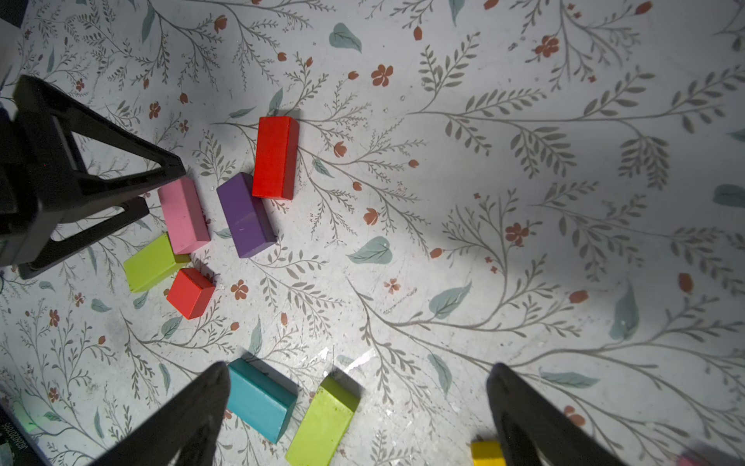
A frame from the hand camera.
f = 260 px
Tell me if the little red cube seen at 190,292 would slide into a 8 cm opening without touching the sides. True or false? true
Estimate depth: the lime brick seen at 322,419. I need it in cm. It's 18.3 cm away.
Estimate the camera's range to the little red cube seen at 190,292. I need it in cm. Looks like 22.2 cm.
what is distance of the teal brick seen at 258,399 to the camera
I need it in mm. 198 mm, roughly.
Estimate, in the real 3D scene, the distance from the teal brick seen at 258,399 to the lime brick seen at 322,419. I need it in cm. Just about 5.3 cm.
